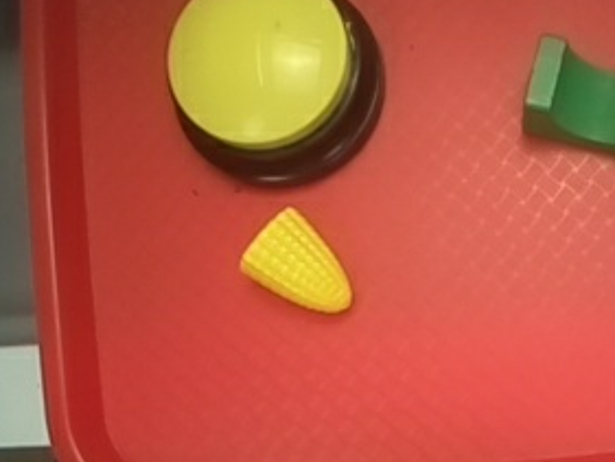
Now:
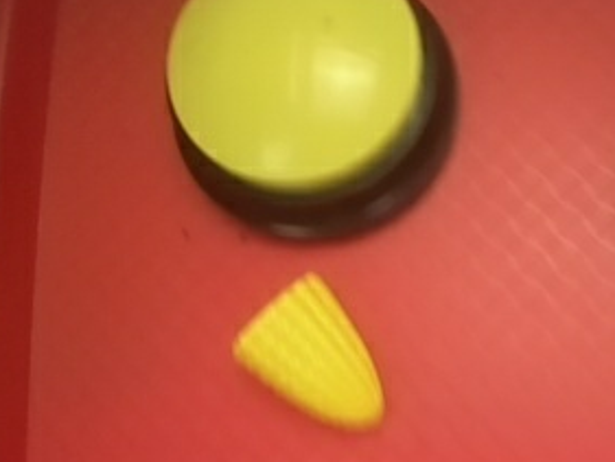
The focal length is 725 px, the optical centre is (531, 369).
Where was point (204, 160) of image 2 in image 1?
[203, 135]
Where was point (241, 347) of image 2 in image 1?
[246, 263]
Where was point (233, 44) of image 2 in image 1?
[212, 48]
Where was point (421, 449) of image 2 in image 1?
[384, 327]
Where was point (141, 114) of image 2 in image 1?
[151, 108]
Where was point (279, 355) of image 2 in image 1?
[273, 267]
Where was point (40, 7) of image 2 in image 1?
[64, 36]
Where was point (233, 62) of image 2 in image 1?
[214, 61]
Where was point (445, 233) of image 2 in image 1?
[384, 168]
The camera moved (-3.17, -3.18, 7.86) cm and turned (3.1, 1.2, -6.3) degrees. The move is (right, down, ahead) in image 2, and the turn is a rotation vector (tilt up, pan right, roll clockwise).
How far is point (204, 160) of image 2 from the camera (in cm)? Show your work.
In image 1: (203, 135)
Lens distortion: too large to triangulate
Estimated depth ≈ 19.8 cm
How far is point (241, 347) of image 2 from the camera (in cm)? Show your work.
In image 1: (246, 263)
Lens distortion: small
Without the rotation = (246, 263) rotated by (-3.1, -1.2, 6.3) degrees = (242, 271)
Parallax in y = 271 - 347 = -76 px
Pixels from centre = 271 - 369 = -98 px
Depth = (focal length · move down - pixels from centre · move ahead) / parallax = (725 · (-3.18) - (-98) · 7.86) / (-76) = (-2305.5 - (-770.28)) / (-76) = -1535.22 / (-76) = 20.2 cm
